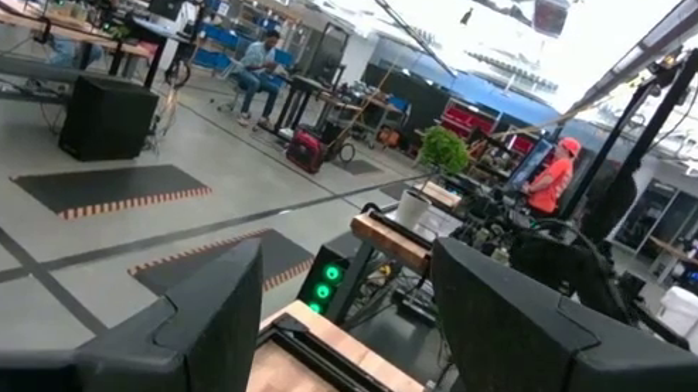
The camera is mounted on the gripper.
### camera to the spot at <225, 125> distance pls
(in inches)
242.5 inches

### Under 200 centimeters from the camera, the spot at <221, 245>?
No

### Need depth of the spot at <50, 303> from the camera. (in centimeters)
194.1 centimeters

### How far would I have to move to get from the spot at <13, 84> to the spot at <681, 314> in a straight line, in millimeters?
6768 millimeters

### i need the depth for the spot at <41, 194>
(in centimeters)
271.5 centimeters

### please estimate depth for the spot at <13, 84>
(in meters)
3.417 meters

